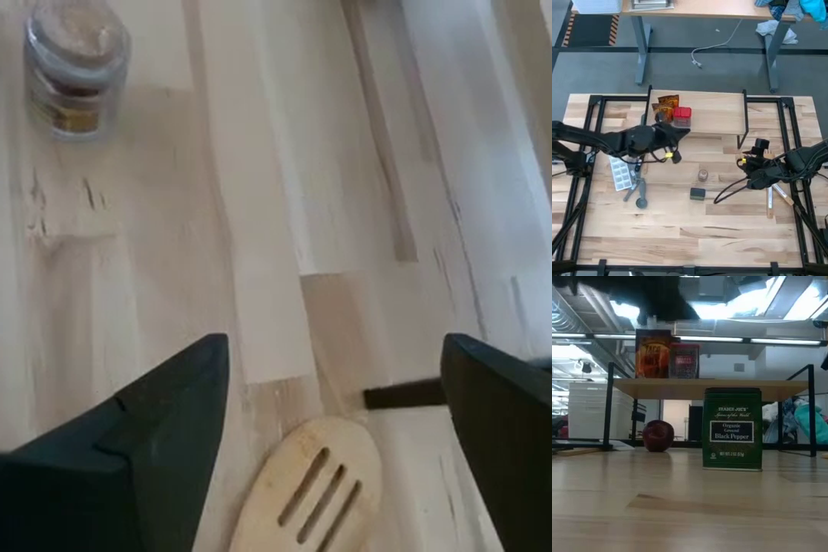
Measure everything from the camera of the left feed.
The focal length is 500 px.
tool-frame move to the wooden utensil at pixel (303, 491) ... 0.6 centimeters left, 12.1 centimeters down, 8.7 centimeters forward
